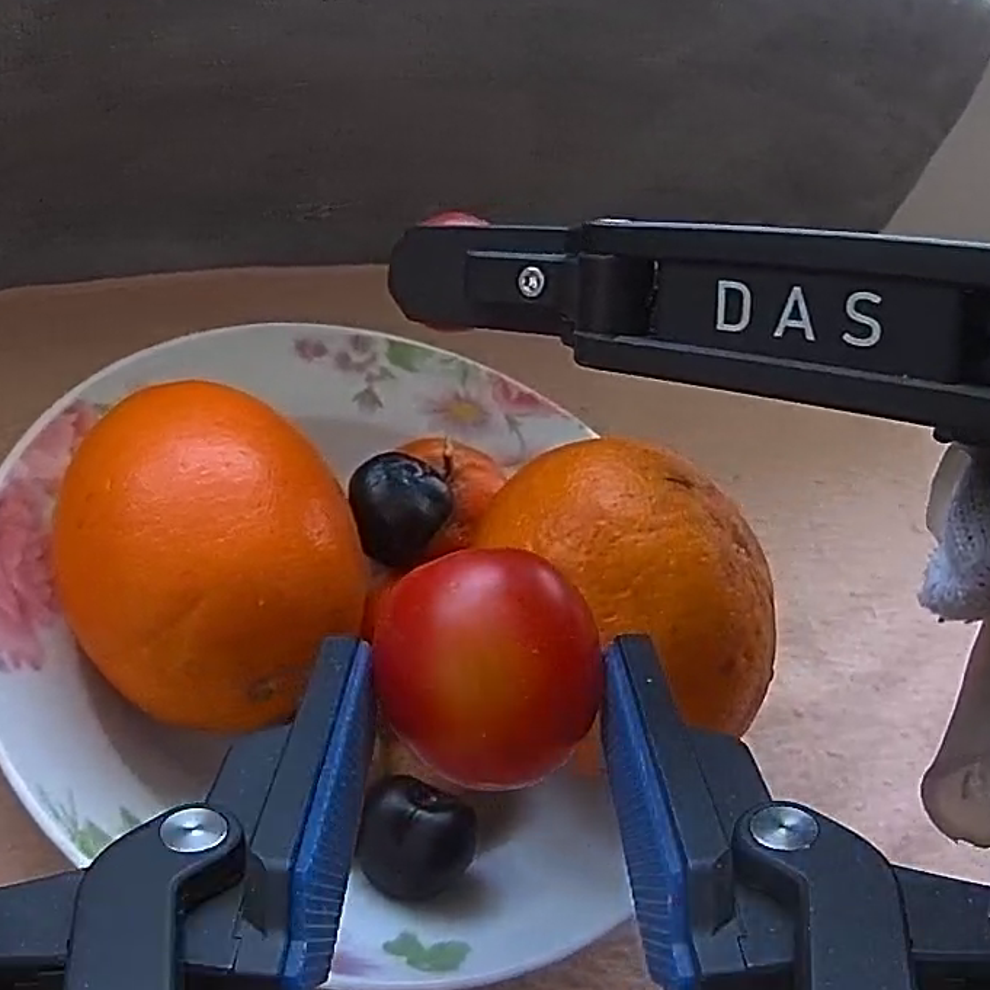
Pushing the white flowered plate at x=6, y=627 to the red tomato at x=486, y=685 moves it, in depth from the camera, closer
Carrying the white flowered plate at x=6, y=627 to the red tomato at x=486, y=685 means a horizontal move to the right in the frame.
